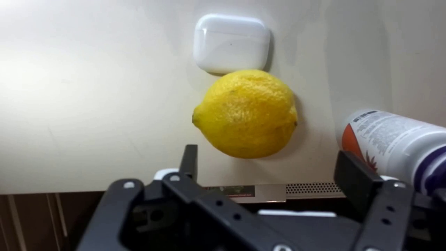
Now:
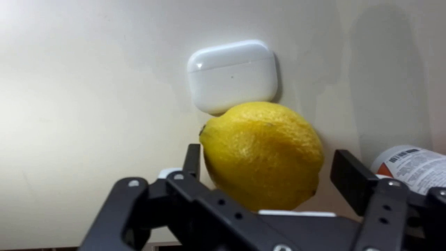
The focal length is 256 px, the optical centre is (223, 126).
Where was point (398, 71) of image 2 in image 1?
[369, 44]
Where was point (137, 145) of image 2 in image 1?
[144, 104]
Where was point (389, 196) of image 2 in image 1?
on the gripper
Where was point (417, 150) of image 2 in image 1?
[376, 111]
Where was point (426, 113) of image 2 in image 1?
[390, 82]
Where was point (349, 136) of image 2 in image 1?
[325, 100]
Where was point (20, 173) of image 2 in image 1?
[44, 127]
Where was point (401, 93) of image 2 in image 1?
[370, 63]
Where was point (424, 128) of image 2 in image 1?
[389, 94]
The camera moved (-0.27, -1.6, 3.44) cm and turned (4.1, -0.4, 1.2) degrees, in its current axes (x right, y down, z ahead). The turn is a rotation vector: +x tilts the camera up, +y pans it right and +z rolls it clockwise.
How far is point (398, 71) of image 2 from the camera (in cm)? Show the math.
Same point in image 1: (369, 44)
Lens distortion: small
With the camera's turn undone = (369, 44) rotated by (-4.1, 0.4, -1.2) degrees = (367, 61)
Disparity in x = 367 − 398 = -31 px
Pixels from centre = 367 − 223 = 144 px
Depth = (focal length × move right − pixels from centre × move ahead) / disparity = (256 × (-0.27) − 144 × 3.44) / (-31) = (-69.12 − 495.36) / (-31) = -564.48 / (-31) = 18.2 cm
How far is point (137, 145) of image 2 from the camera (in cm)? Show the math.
Same point in image 1: (144, 104)
Lens distortion: small
With the camera's turn undone = (144, 104) rotated by (-4.1, 0.4, -1.2) degrees = (146, 124)
Disparity in y = 124 − 145 = -21 px
Pixels from centre = 124 − 126 = -2 px
Depth = (focal length × move down − pixels from centre × move ahead) / disparity = (256 × (-1.6) − (-2) × 3.44) / (-21) = (-409.6 − (-6.88)) / (-21) = -402.72 / (-21) = 19.2 cm
